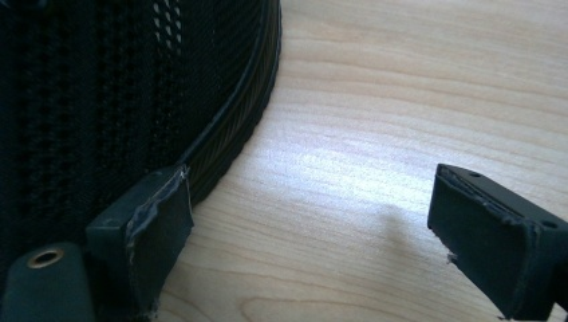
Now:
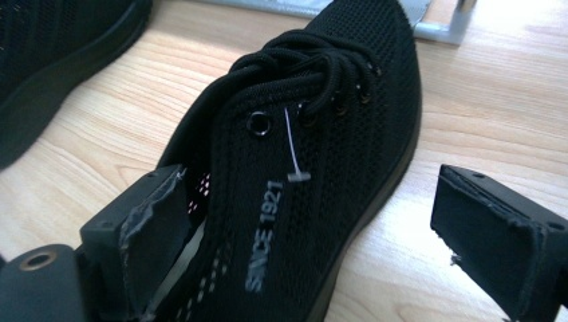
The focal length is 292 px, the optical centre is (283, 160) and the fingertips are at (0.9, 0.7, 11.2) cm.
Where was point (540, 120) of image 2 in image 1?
[419, 40]
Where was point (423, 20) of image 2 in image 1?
out of view
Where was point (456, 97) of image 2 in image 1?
[327, 17]
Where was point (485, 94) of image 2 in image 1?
[360, 11]
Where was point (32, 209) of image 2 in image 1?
out of view
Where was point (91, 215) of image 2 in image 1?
out of view
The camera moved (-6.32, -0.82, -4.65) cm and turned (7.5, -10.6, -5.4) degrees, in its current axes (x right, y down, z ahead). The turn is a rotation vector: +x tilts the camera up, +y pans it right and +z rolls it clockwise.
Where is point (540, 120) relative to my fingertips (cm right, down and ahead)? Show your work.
In image 1: (419, 40)
Lens distortion: small
Without the rotation = (419, 40) rotated by (-7.5, 10.6, 5.4) degrees = (494, 88)
Shift in x = 494 − 540 = -46 px
Pixels from centre = 494 − 283 = 211 px
Depth = (focal length × move right − pixels from centre × move ahead) ÷ shift = (292 × (-6.32) − 211 × (-4.65)) ÷ (-46) = (-1845.44 − (-981.15)) ÷ (-46) = -864.29 ÷ (-46) = 18.8 cm
Right of the camera ≈ 16.7 cm
Down from the camera ≈ -2.7 cm
Offset = (right, down, depth) − fingertips = (16.7, -2.7, 18.8) − (0.9, 0.7, 11.2) = (15.8, -3.4, 7.6) cm
Is that point where the fingertips would close? no
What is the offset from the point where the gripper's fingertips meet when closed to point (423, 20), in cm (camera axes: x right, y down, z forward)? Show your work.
In image 1: out of view, so can't triangulate
Depth ≈ 24.3 cm
Right of the camera ≈ 11.8 cm
Down from the camera ≈ -11.7 cm
Offset = (right, down, depth) − fingertips = (11.8, -11.7, 24.3) − (0.9, 0.7, 11.2) = (10.9, -12.4, 13.1) cm
Is that point where the fingertips would close? no
